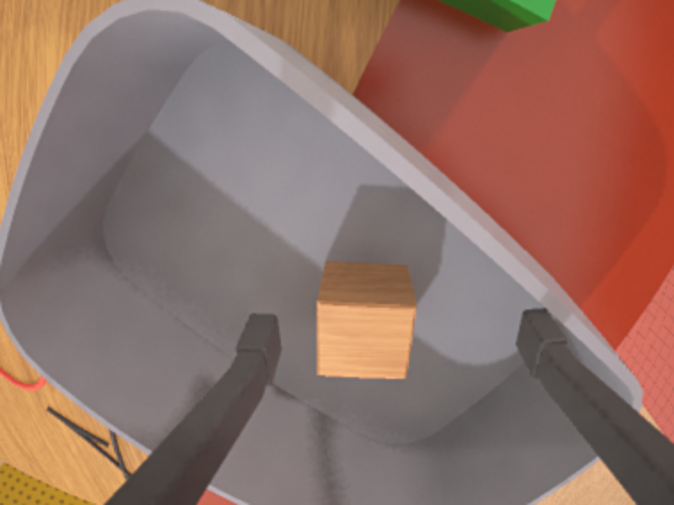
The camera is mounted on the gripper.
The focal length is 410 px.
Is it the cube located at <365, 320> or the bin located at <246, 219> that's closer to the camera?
The cube.
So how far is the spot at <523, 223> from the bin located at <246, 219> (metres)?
0.129 m.
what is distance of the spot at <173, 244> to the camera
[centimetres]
18.7 cm.
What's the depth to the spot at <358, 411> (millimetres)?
224 mm.
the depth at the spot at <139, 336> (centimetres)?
17.7 cm.
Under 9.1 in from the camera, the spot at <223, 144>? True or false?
True.
